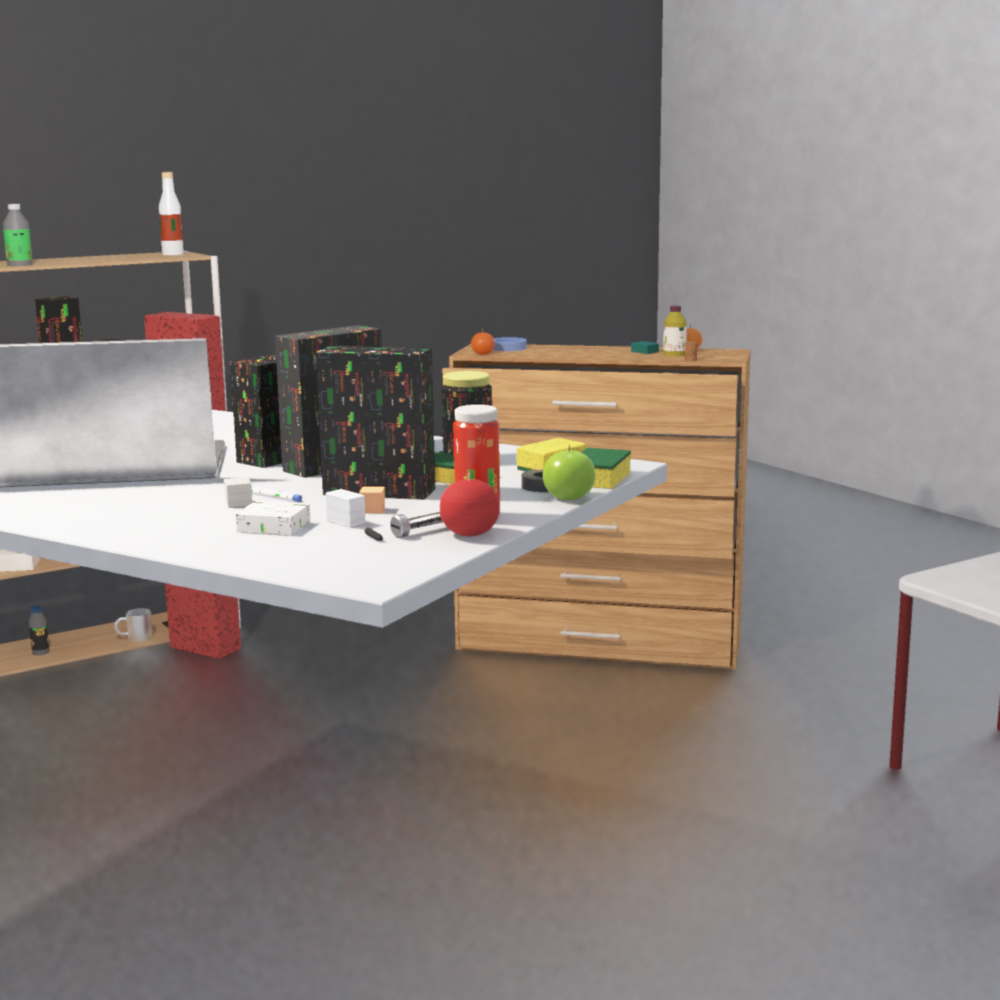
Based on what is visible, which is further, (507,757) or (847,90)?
(847,90)

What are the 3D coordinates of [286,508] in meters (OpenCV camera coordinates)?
(-0.289, 0.012, 1.863)

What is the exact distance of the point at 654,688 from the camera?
3.689 metres

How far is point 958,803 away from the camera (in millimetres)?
3037

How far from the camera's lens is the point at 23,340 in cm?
511.0

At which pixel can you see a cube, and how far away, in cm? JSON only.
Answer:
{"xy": [238, 492], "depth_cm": 196.8}

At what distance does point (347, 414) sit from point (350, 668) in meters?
1.964

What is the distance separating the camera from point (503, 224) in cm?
610.6

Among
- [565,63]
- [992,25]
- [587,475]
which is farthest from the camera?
[565,63]

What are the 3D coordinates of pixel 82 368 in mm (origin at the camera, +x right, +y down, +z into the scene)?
(-622, -196, 2051)

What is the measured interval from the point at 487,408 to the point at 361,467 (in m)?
0.245

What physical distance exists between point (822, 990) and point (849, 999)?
48 millimetres

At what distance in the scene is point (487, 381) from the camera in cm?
218.5

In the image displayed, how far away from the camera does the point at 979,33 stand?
4899 mm

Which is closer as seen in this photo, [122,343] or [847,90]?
[122,343]

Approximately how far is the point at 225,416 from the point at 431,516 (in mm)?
917

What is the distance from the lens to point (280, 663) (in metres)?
3.898

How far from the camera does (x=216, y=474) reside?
2.150m

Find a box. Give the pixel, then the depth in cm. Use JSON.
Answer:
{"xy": [376, 420], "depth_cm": 198.7}
